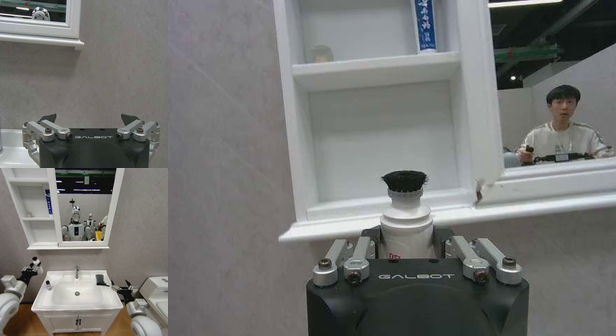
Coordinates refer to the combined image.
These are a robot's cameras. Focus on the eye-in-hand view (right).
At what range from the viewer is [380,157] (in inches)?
20.68

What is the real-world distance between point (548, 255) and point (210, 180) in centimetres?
67.1

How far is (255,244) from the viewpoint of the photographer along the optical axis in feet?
1.722

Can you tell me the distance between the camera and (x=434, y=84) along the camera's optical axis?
20.62 inches

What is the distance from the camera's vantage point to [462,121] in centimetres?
46.0

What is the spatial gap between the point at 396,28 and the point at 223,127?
1.239 feet

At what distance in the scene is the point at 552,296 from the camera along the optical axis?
0.541 meters

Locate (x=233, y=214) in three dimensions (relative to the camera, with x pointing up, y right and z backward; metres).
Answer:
(-0.081, -0.307, -0.523)

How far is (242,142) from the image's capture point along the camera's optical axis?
0.520 m

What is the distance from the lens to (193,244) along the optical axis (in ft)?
1.712

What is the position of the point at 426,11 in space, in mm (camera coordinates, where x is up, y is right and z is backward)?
(276, 56, -473)

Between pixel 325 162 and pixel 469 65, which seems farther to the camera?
pixel 325 162

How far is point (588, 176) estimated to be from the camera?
423 millimetres

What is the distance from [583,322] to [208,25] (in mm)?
926

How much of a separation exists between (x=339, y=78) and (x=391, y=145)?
0.153 metres
